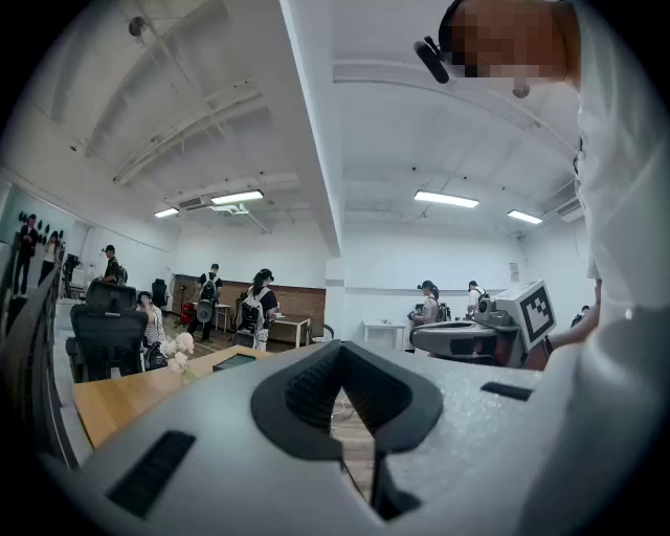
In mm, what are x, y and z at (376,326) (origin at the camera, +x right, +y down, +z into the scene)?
(715, 1150, 2812)

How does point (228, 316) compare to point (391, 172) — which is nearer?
point (391, 172)

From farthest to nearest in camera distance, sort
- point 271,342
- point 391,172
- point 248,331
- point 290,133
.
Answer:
1. point 271,342
2. point 391,172
3. point 248,331
4. point 290,133

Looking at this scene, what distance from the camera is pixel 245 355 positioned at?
787mm

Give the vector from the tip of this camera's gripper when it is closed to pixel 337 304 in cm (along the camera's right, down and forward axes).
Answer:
(-2.5, 75.4, 309.2)

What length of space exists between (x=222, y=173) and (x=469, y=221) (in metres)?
5.681

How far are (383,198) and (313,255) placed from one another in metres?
1.977

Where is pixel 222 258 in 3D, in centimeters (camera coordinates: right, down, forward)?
(-313.9, -19.6, 369.6)

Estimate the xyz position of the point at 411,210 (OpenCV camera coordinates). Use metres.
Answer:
(1.671, -1.239, 3.286)

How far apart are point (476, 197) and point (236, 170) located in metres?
4.743

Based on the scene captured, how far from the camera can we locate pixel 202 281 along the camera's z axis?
2637 millimetres

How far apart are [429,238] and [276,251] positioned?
371.4 cm

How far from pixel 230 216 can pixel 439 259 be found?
531.1 cm

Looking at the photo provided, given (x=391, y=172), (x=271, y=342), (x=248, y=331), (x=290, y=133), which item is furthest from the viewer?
(x=271, y=342)

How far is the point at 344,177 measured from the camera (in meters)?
2.487

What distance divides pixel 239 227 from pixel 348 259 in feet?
10.138

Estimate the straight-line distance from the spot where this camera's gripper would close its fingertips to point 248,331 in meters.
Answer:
2.011

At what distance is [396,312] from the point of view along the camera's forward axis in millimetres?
3237

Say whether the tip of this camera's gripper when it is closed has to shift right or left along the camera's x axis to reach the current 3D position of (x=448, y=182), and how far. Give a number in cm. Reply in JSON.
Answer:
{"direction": "right", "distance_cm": 197.8}

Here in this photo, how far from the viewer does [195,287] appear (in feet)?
11.696

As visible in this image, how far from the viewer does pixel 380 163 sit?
86.07 inches

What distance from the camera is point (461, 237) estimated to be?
3.406 metres

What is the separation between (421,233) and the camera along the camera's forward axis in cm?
348.7

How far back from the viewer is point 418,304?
3193 mm

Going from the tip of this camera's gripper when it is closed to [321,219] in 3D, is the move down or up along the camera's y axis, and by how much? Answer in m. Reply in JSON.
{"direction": "up", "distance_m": 0.595}
